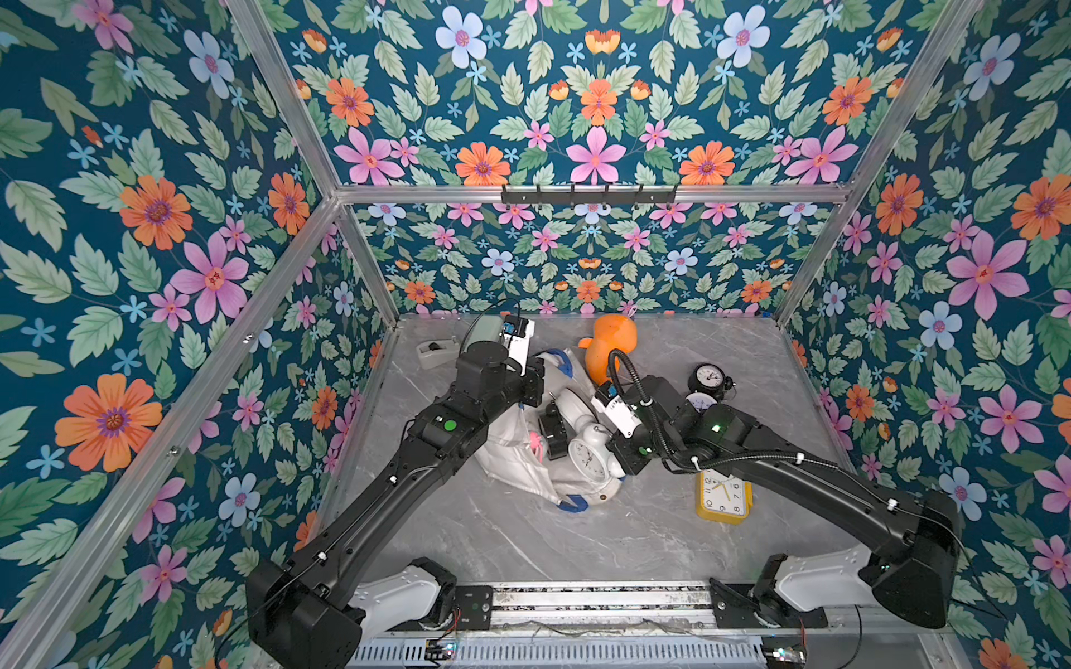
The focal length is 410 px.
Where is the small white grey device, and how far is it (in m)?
(432, 356), 1.093 m
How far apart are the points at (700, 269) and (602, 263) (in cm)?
27.3
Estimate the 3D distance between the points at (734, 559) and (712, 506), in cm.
10.4
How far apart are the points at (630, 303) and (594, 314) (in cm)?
11.1
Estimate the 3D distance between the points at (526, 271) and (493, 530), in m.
0.67
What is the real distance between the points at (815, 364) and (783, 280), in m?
0.25
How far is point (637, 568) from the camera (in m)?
0.80
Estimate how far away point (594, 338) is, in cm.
111.5
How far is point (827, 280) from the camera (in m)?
1.07
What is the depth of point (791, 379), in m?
1.09
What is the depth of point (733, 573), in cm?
79.9
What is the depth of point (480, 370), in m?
0.53
